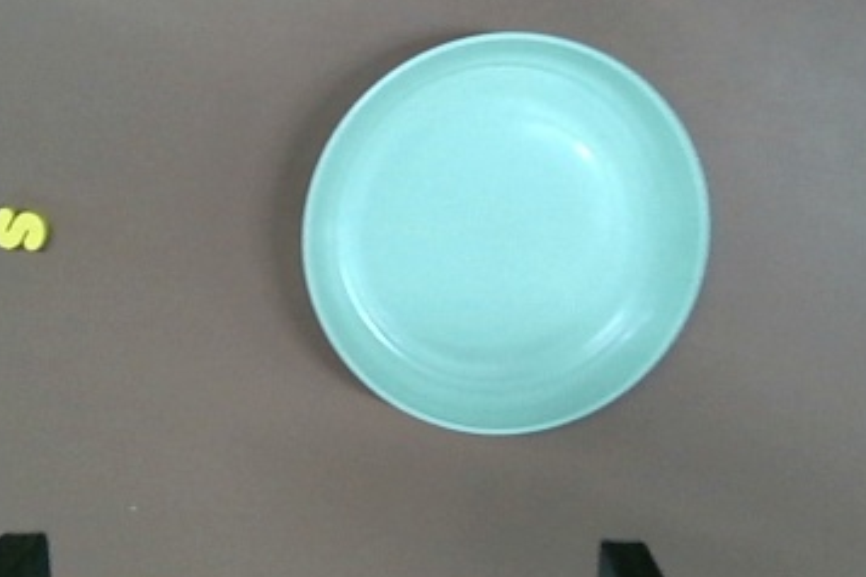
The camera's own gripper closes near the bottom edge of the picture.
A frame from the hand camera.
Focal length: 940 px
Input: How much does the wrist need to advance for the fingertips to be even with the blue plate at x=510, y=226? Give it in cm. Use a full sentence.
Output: To be level with the blue plate at x=510, y=226, the gripper must still advance 31.5 centimeters.
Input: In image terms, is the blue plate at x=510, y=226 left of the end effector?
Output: No.
